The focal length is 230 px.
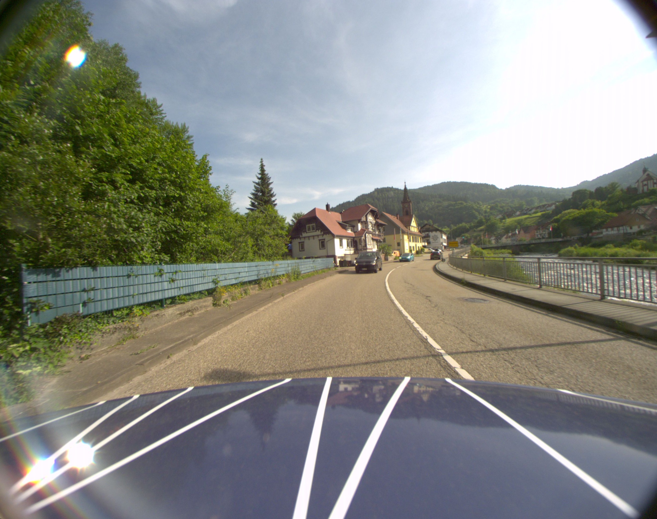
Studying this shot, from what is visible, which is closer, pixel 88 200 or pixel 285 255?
pixel 88 200

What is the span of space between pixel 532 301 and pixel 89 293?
11.3 meters

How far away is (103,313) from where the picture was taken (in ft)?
13.4

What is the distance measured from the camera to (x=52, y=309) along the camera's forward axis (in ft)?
11.1

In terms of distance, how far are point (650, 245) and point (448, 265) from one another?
6573 centimetres

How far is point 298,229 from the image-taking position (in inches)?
1506

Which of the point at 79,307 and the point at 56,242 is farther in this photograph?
the point at 79,307

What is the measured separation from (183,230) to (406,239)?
67137 mm

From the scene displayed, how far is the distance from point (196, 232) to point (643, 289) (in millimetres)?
11893

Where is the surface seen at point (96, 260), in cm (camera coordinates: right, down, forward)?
(-396, -3, 393)

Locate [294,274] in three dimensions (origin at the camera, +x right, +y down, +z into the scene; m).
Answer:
(-2.23, 0.81, 14.54)

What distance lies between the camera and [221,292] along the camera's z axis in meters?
7.30

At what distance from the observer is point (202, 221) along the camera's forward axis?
8.27 m

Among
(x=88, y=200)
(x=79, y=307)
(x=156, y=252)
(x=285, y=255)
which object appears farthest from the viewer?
(x=285, y=255)

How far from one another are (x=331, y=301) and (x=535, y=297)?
281 inches

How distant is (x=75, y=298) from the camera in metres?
3.69

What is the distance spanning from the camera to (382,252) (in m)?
48.2

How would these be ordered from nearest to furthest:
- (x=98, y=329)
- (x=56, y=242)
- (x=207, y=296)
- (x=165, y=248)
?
(x=56, y=242), (x=98, y=329), (x=165, y=248), (x=207, y=296)

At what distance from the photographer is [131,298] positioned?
15.1 ft

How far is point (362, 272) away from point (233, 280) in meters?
14.8

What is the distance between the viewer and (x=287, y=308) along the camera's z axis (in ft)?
25.1

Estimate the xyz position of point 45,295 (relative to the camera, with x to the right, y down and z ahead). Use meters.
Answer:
(-4.10, 0.48, 3.32)

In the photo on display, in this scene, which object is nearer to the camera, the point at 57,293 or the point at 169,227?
the point at 57,293
